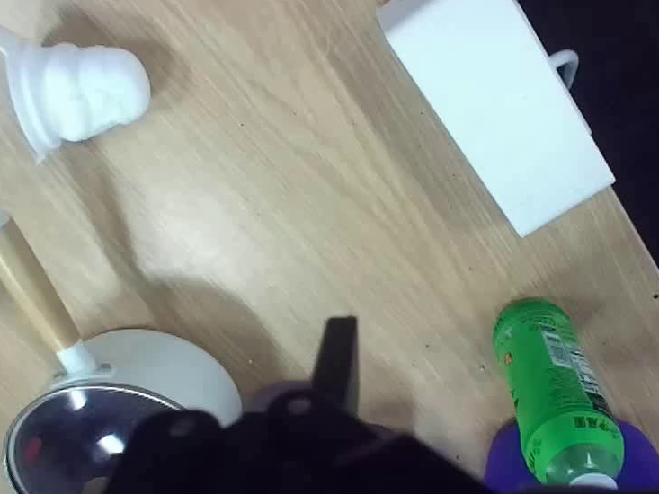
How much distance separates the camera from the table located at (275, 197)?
51.4 centimeters

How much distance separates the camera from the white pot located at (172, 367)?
52.4 centimeters

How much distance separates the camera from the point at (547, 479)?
39.0 centimeters

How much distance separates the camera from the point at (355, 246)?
52.7 centimeters

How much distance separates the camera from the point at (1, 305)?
57.5 centimeters

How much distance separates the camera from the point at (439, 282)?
53.6 centimeters

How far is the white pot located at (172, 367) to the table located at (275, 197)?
15.3 centimeters

